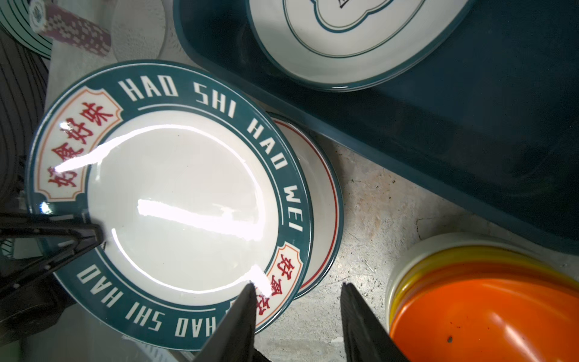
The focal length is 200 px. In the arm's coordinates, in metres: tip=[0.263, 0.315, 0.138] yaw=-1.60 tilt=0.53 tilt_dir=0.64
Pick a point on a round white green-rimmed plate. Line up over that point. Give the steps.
Round white green-rimmed plate: pixel (159, 159)
Spot straight below the gripper: (333, 227)
Offset right in the image ≈ -0.116 m
Offset up in the image ≈ 0.061 m
Image right, in the arm's axes = (cos(yaw), sin(yaw)) = (cos(-1.60), sin(-1.60)) = (-0.029, -1.000)
Image up, in the arm's axes = (-sin(yaw), cos(yaw)) = (1.000, -0.029)
Move = offset right × image right + offset up × image up = -0.116 × (-0.029, -1.000) + 0.061 × (1.000, -0.029) = (0.064, 0.114) m
Goal = tip + move = (0.263, 0.315) + (0.064, 0.114) = (0.327, 0.429) m
Distance to move = √(0.064² + 0.114²) = 0.131 m
Lined up before the move (within 0.02 m)? 0.131 ≥ 0.02, so no
